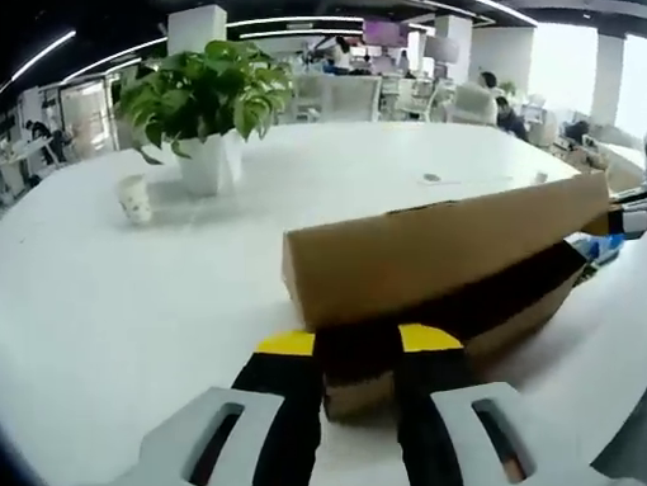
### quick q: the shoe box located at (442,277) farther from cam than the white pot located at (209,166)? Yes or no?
No

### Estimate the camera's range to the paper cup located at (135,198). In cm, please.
It's 40.8 cm away.

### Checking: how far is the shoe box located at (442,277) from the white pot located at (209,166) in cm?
That's roughly 49.1 cm.

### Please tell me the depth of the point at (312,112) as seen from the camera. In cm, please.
About 209.4 cm from the camera.

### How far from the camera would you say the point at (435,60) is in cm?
It's roughly 293.0 cm from the lens.

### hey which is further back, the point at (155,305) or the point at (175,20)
The point at (175,20) is the farther one.

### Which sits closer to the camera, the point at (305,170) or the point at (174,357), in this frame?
Should be the point at (174,357).

